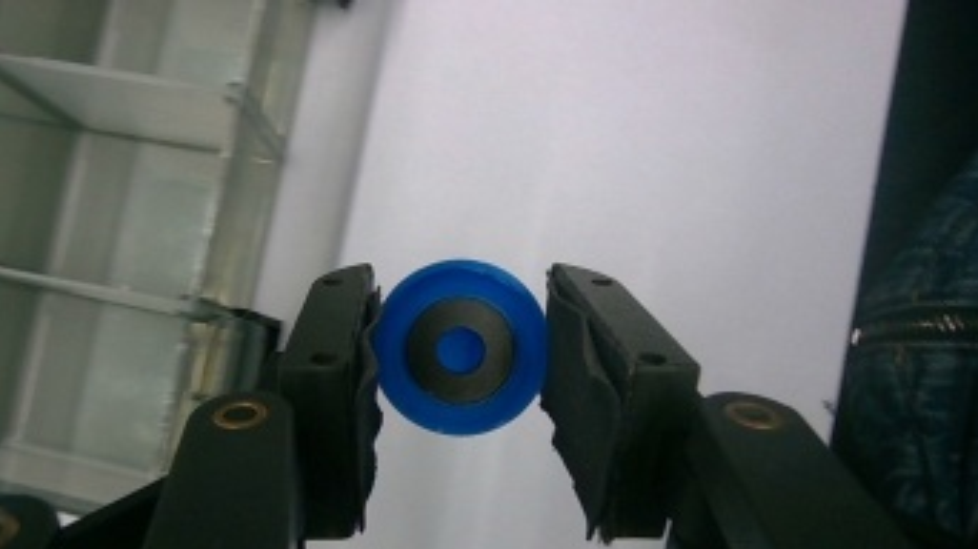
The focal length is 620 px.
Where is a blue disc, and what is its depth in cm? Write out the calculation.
Pixel: (458, 335)
Opposite edges: (460, 261), (460, 433)
Apparent size = 433 - 261 = 172 px
Physical size ≈ 2.7 cm
Distance = focal length · physical size / apparent size = 620 · 2.7 / 172 = 9.7 cm
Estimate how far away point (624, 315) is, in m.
0.09
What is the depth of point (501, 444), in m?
0.17
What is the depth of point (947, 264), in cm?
21.9
